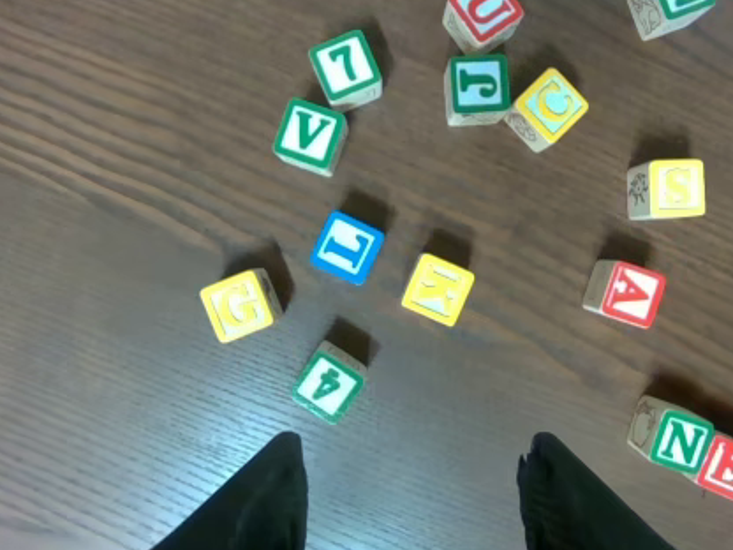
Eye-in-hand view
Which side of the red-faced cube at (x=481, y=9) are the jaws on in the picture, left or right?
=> left
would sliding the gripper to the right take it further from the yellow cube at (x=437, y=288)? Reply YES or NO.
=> NO
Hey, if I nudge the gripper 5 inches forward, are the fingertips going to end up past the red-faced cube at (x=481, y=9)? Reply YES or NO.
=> NO
